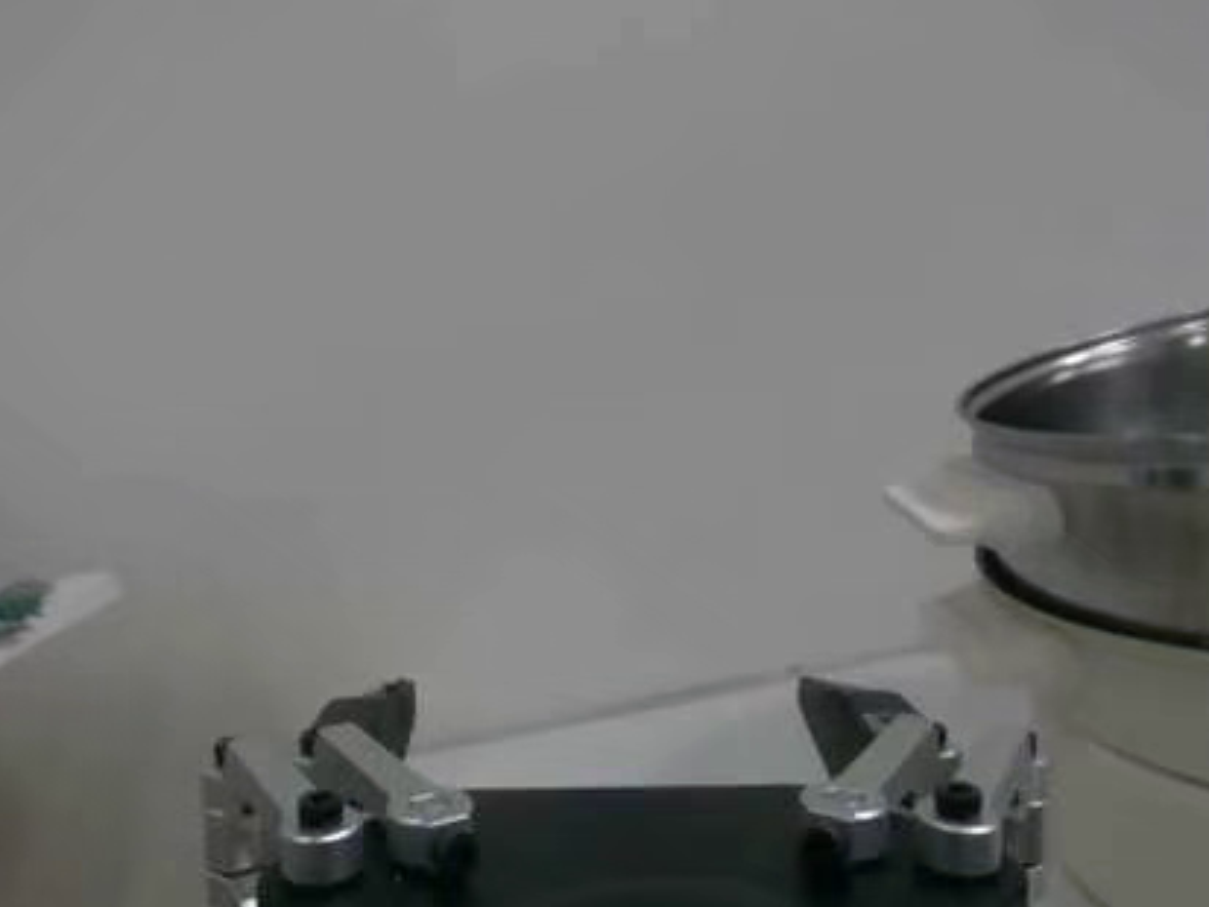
<question>In the real world, how long is the cream-white handle @ <970, 504>?
A) 3.5 cm
B) 7.3 cm</question>
<answer>B</answer>
